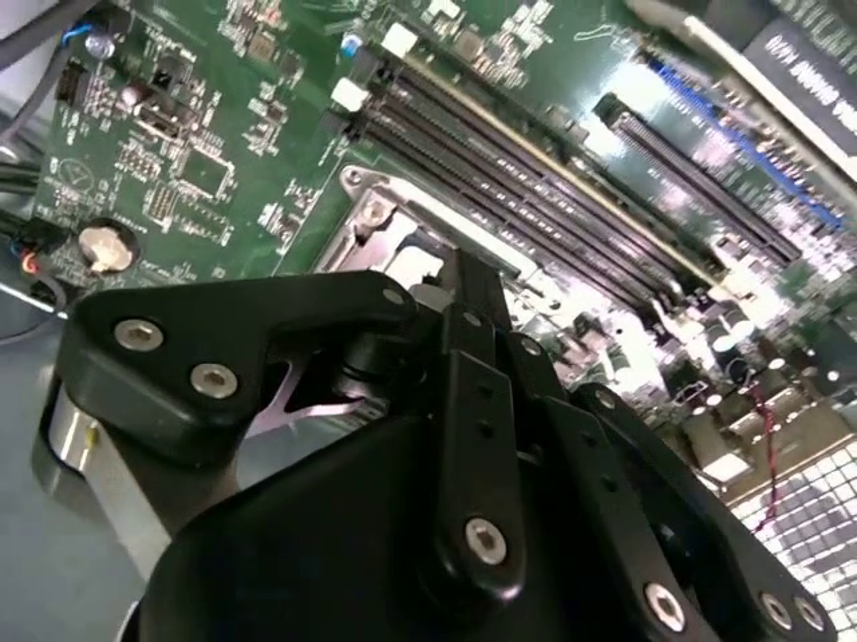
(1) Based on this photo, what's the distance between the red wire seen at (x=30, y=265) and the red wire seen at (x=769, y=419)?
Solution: 30.6 cm
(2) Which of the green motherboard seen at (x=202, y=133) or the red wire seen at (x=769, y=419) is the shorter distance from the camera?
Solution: the green motherboard
